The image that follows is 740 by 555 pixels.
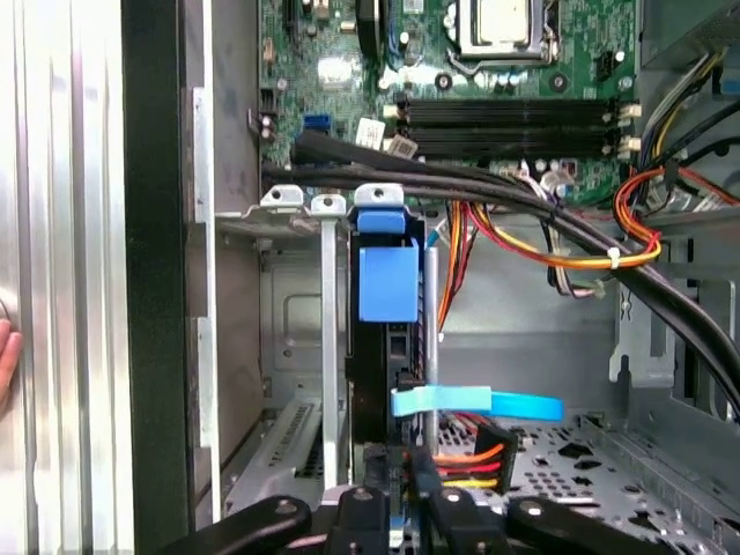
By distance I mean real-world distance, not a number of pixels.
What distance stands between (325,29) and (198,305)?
229 millimetres

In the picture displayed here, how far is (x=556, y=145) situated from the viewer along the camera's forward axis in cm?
29.4

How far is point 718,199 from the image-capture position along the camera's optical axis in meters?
0.26

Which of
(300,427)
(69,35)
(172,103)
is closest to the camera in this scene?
(172,103)

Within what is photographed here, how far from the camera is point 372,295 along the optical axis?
163 millimetres

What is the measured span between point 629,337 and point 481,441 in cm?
13.7

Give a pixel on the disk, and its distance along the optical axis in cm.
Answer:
[384,348], 16.9 cm

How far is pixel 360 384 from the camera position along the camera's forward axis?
0.17 meters

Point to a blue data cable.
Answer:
[480,402]

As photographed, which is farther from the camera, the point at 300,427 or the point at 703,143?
the point at 703,143

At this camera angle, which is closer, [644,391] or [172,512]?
[172,512]

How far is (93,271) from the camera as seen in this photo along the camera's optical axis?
0.33 meters

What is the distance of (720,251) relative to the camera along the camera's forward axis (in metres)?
0.23

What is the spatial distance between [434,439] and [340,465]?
0.04 meters

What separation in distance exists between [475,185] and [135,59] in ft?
0.52

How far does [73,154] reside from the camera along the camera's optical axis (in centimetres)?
32.2

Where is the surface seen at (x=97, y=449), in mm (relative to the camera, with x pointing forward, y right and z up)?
(332, -200, -122)

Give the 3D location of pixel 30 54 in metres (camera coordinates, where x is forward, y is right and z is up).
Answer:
(0.319, -0.239, 0.161)

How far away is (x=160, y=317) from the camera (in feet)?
0.48
